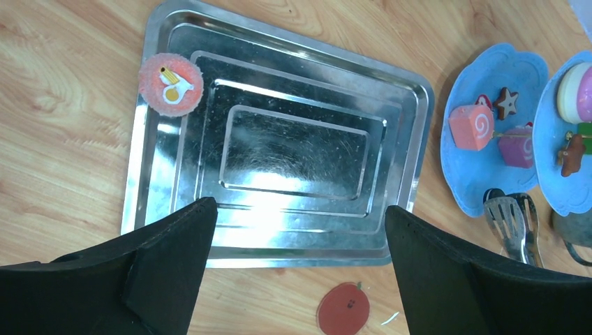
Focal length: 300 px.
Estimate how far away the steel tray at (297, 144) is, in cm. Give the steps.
Actual span ≈ 34.4 cm
Edges: (134, 119), (417, 178)
Span in pixels = sqrt((417 - 134)^2 + (178 - 119)^2) = 289 px
Distance = focal length * actual span / span in pixels = 300 * 34.4 / 289 = 35.7 cm
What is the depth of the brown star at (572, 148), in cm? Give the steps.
Actual span ≈ 5.2 cm
Edges: (564, 176), (577, 134)
Span in pixels = sqrt((577 - 564)^2 + (176 - 134)^2) = 44 px
Distance = focal length * actual span / span in pixels = 300 * 5.2 / 44 = 35.5 cm
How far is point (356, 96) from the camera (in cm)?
36.7
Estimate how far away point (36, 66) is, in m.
0.246
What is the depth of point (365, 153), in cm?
38.4
